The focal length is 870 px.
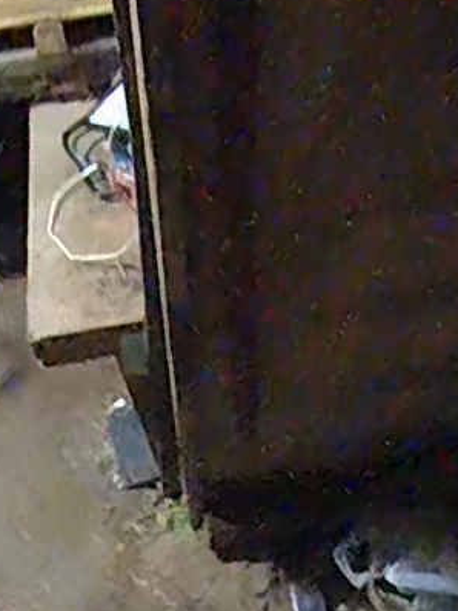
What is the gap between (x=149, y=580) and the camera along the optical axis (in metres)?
1.313

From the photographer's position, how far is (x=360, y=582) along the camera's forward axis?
1.153m

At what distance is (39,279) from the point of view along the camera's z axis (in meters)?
1.136

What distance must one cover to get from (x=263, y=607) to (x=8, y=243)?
2.549 ft

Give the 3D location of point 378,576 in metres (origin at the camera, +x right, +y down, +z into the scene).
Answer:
(0.202, 0.366, 1.141)

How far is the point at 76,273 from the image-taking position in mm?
1119

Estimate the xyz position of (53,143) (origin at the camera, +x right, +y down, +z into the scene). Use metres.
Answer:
(-0.284, -0.259, 1.433)

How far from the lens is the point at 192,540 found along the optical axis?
1334mm

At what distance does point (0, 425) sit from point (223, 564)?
0.475 metres

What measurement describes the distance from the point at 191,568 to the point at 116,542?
129 millimetres

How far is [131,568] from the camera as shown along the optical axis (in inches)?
52.07

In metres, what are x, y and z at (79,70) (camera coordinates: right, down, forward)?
(-0.235, -0.367, 1.399)

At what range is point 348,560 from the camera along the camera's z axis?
1140 mm

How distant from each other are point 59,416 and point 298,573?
1.779 ft

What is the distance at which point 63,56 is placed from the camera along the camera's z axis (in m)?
1.395

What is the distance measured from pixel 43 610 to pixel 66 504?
17.2 cm

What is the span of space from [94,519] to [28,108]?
67.2cm

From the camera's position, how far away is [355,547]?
1.122 meters
